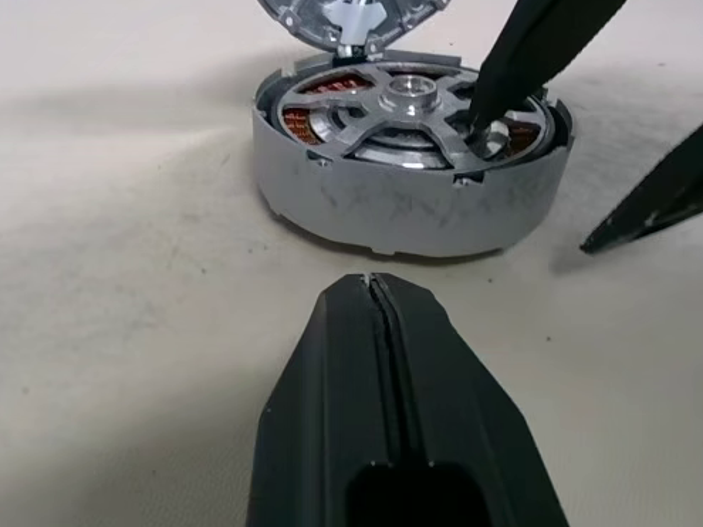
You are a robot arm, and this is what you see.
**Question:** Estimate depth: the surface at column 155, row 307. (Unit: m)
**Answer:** 0.133 m

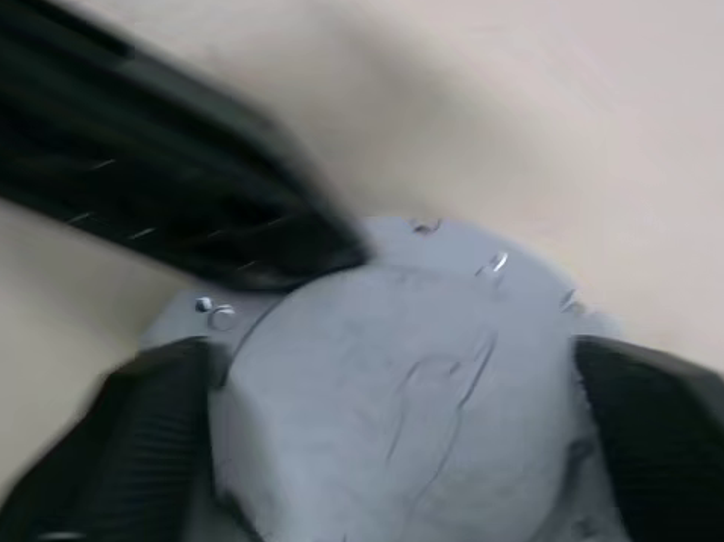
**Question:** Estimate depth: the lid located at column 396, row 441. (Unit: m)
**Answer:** 0.090 m

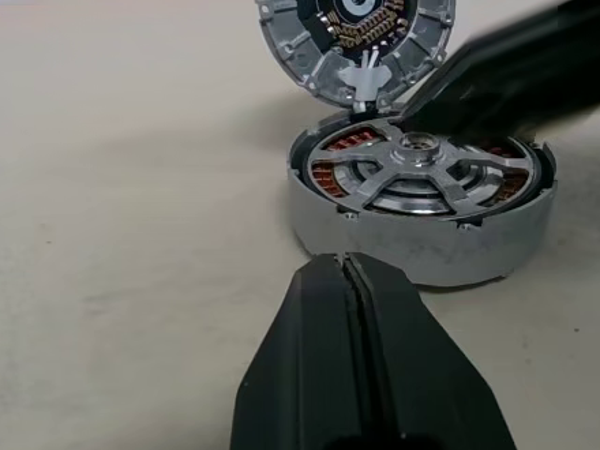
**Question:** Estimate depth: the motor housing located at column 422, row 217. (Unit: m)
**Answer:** 0.164 m

